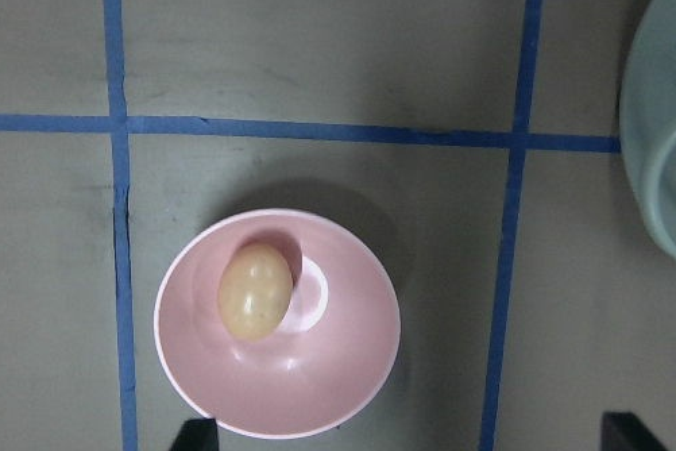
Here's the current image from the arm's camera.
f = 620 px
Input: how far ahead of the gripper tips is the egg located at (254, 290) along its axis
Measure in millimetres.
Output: 193 mm in the pointing direction.
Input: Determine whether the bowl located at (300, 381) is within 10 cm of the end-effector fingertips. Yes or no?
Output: No.
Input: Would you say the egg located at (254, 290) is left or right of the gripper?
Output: Left, judging by the image.
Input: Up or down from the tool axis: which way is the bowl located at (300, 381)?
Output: You'd move down.
